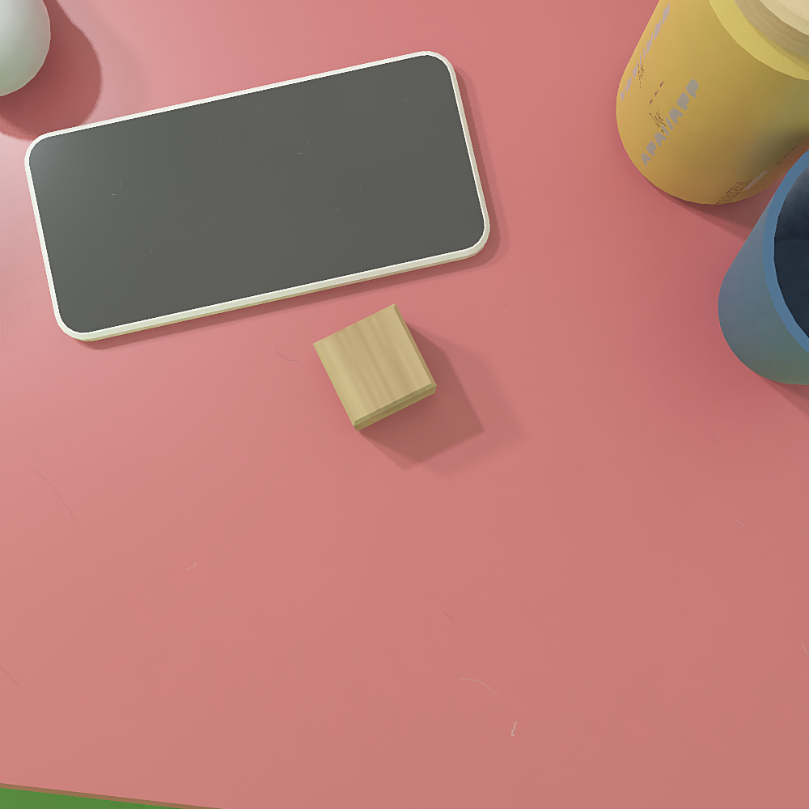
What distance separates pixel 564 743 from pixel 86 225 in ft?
0.778

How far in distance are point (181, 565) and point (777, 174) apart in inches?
9.23

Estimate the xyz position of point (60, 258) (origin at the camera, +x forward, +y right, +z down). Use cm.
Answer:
(42.9, -11.6, -4.9)

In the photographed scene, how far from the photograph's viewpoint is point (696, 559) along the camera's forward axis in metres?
0.428

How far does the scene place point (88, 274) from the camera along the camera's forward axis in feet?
1.405

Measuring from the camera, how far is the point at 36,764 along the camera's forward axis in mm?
423

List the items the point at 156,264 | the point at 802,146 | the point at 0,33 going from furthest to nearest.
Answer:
the point at 156,264
the point at 0,33
the point at 802,146

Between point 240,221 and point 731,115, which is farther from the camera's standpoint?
point 240,221

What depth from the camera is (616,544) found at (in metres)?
0.429

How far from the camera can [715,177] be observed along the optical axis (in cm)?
40.0

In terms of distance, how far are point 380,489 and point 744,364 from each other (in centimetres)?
13.2

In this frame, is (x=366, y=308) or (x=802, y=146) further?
(x=366, y=308)

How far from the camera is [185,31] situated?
1.455ft

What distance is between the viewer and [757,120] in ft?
1.124

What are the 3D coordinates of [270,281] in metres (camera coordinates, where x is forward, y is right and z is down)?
(0.428, -0.045, -0.041)

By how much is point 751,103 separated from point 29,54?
0.757 ft

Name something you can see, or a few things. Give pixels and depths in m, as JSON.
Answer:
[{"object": "phone", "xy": [256, 196], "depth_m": 0.430}]

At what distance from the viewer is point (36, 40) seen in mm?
414
